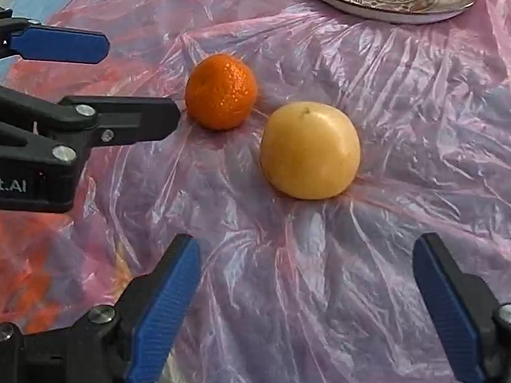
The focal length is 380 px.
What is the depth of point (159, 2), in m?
0.30
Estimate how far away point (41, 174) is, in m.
0.09
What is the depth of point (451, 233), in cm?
17.1
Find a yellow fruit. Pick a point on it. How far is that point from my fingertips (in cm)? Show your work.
Where the fingertips would meet: at (309, 244), depth: about 12.9 cm
Yellow fruit: at (309, 145), depth: about 17.7 cm
Forward = object depth - fingertip depth = 17.7 - 12.9 = 4.8 cm
Right of the fingertips: about 0.0 cm
Down from the fingertips: about -3.4 cm
Total distance = sqrt(forward^2 + right^2 + down^2) = sqrt(4.8^2 + 0.0^2 + (-3.4)^2) = 5.9 cm
